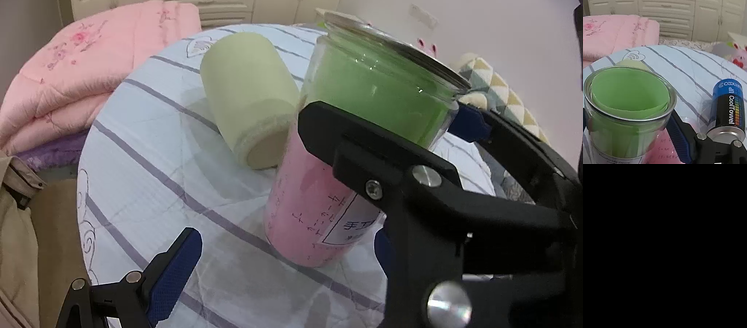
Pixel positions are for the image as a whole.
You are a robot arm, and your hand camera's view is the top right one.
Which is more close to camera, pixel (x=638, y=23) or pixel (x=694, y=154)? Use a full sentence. Looking at pixel (x=638, y=23) and pixel (x=694, y=154), the camera sits closer to pixel (x=694, y=154).
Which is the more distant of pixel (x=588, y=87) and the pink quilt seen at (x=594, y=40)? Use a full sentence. Between the pink quilt seen at (x=594, y=40) and pixel (x=588, y=87), the one that lies farther from the camera is the pink quilt seen at (x=594, y=40).
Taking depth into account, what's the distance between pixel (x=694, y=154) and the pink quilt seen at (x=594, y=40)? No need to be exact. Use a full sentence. From pixel (x=694, y=154) to the pink quilt seen at (x=594, y=40) it is 91 cm.
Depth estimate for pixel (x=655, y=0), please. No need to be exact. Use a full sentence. From where the picture was taken, pixel (x=655, y=0) is about 162 cm away.
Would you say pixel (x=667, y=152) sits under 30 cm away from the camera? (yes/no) Yes.
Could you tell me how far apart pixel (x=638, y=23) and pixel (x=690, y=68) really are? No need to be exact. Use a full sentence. Measured point to point, pixel (x=638, y=23) and pixel (x=690, y=68) are 106 cm apart.
